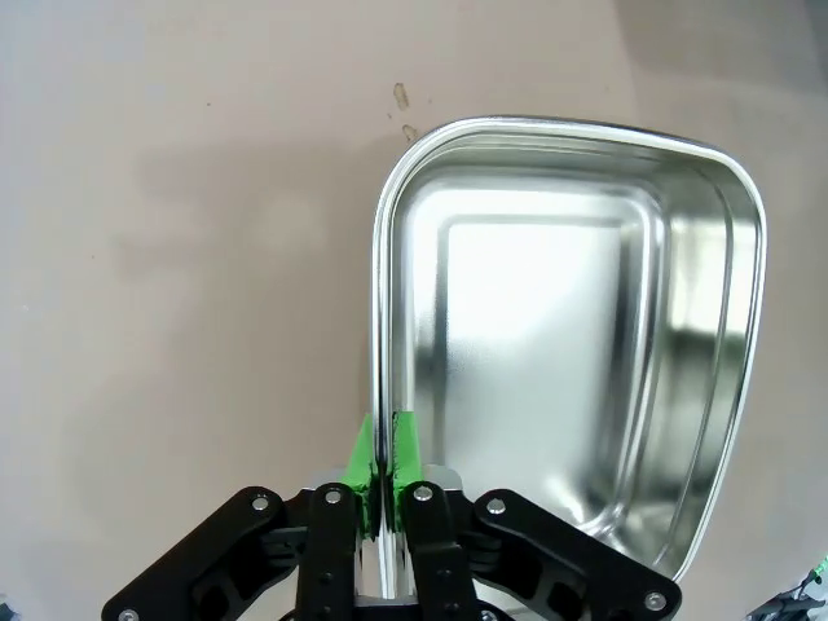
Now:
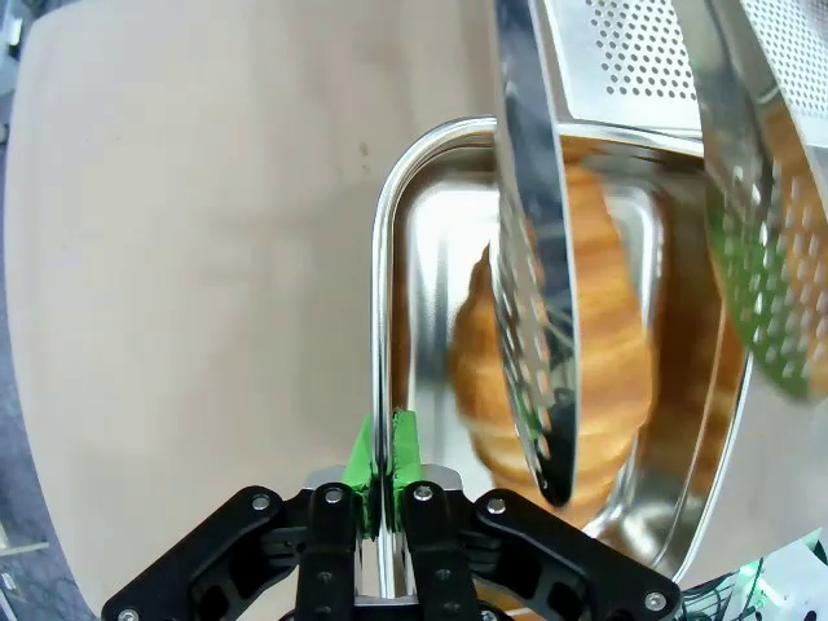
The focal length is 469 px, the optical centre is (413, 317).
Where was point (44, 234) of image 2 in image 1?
out of view
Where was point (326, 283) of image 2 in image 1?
[358, 346]
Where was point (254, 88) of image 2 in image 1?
[184, 17]
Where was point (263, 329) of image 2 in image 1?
[262, 430]
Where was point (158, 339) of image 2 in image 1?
[104, 457]
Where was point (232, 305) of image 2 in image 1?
[203, 399]
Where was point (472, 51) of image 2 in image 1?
out of view
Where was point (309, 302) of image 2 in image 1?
[333, 379]
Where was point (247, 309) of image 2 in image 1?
[230, 403]
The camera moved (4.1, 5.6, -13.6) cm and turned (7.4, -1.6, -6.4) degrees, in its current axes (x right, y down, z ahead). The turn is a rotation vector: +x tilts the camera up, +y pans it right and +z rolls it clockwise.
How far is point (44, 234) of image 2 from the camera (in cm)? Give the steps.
Match in image 1: out of view, so can't triangulate
Estimated depth ≈ 29.1 cm
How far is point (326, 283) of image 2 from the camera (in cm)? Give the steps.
Match in image 1: (358, 346)
Lens distortion: small
Corrected for the turn = (358, 346) rotated by (-7.4, 1.6, 6.4) degrees = (364, 402)
Parallax in y = 402 − 283 = 119 px
Pixels from centre = 402 − 317 = 85 px
Depth = (focal length × move down − pixels from centre × move ahead) ÷ parallax = (469 × 5.6 − 85 × (-13.6)) ÷ 119 = (2626.4 − (-1156)) ÷ 119 = 3782.4 ÷ 119 = 31.8 cm
